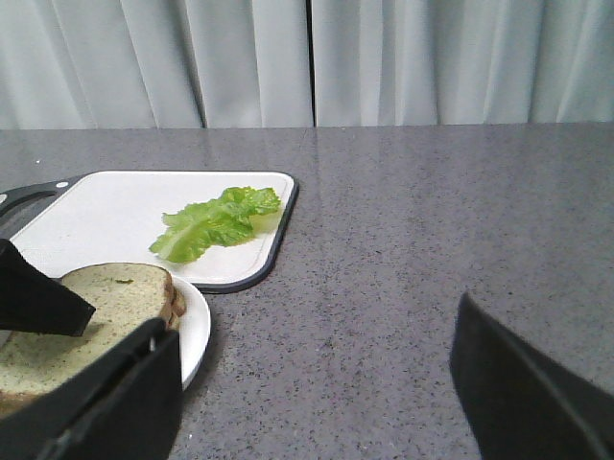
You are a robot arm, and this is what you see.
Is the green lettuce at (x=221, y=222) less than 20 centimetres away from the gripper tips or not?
nope
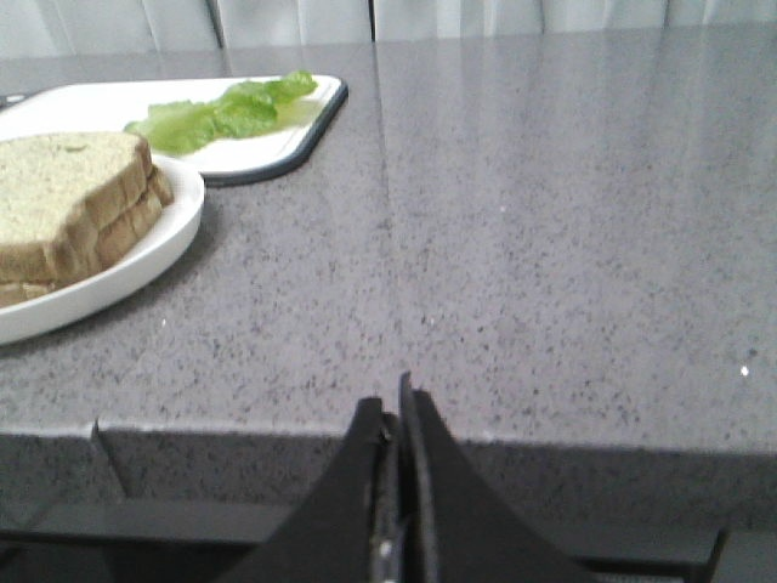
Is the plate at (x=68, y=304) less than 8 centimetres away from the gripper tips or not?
nope
